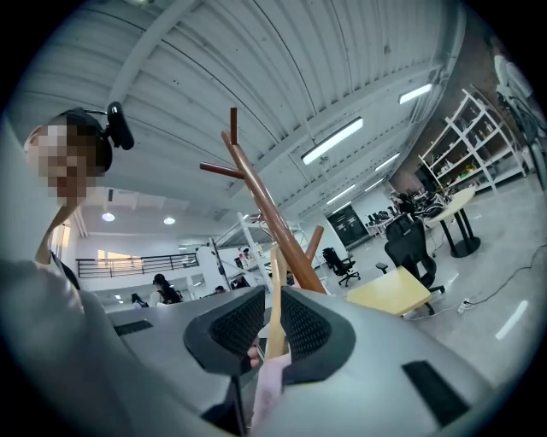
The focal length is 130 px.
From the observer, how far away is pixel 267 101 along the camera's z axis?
1.206 meters

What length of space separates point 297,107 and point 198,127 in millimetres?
1266

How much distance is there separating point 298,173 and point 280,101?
1.722 meters

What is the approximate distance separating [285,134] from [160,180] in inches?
71.32

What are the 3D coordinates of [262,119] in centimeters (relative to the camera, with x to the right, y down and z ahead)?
(-13.6, -129.5, 139.3)

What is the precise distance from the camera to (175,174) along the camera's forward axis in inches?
54.99

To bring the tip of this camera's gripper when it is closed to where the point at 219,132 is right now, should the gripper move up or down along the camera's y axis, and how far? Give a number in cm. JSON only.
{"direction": "up", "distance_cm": 111.4}

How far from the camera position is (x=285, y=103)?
1301 mm

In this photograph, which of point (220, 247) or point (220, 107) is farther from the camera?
point (220, 247)

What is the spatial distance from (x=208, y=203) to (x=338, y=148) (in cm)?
291.6

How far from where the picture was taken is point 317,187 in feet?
11.308

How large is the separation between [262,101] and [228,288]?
2.226 meters

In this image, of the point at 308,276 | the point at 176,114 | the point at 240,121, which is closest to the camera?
the point at 308,276

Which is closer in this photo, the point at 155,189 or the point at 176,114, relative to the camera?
the point at 176,114

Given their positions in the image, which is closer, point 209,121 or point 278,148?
point 209,121

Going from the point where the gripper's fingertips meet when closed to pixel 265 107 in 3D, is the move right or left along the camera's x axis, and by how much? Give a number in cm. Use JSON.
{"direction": "left", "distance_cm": 9.1}

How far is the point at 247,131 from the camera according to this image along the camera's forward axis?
4.837ft

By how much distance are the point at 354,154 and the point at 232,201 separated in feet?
10.971

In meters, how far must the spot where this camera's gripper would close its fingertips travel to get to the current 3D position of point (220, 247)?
1.689

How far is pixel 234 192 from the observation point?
220.1 centimetres

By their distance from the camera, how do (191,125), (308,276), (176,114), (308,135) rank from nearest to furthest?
(308,276) → (176,114) → (191,125) → (308,135)

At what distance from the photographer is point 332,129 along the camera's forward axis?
1.912m

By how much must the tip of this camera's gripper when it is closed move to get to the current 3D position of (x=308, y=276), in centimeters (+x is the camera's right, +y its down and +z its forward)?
(5.8, 2.9, 7.4)

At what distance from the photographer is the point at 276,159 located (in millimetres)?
1867

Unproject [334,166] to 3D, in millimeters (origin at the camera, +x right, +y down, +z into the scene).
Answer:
(1671, -1491, 3218)

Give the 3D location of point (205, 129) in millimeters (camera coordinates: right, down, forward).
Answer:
(-770, -1043, 1193)

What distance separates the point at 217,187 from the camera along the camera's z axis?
2.055 metres
